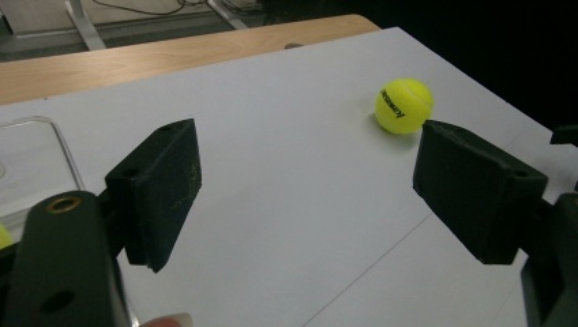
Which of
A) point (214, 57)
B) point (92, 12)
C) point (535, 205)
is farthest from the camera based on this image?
point (92, 12)

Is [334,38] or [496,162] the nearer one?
[496,162]

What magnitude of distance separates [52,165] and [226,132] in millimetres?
150

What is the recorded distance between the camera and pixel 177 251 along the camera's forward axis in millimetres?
218

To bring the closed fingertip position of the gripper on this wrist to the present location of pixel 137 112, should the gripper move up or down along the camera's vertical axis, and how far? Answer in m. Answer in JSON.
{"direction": "up", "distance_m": 0.047}

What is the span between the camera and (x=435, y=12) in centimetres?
106.7

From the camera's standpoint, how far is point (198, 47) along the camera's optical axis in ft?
1.428

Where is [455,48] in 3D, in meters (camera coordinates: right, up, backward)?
(0.576, 0.398, -1.013)

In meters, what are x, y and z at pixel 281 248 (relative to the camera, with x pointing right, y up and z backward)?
(-0.006, -0.068, -0.237)

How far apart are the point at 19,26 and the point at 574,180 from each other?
2.000m

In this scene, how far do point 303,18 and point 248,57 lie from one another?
4.787 feet

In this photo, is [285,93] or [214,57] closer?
[285,93]

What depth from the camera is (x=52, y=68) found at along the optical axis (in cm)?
34.1

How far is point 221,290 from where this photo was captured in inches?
8.12

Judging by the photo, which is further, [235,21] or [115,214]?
[235,21]

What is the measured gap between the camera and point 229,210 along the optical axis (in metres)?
0.249

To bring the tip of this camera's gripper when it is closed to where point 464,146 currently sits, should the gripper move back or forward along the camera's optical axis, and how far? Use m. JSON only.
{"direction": "back", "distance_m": 0.024}

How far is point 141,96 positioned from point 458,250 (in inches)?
14.07

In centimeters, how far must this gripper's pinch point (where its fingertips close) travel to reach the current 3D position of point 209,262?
14.8

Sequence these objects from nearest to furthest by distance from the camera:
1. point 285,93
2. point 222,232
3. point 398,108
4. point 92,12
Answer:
point 222,232 → point 398,108 → point 285,93 → point 92,12

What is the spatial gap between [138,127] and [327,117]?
0.209 meters

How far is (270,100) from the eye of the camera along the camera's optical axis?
358 millimetres

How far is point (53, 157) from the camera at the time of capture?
0.811 feet

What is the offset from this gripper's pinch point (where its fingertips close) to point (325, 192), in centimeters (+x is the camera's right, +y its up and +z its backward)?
(3.0, -3.3, -17.7)

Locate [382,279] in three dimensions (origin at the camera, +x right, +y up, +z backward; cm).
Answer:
(7.7, -9.6, -24.2)

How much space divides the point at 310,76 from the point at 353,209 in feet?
0.691

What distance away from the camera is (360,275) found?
239 millimetres
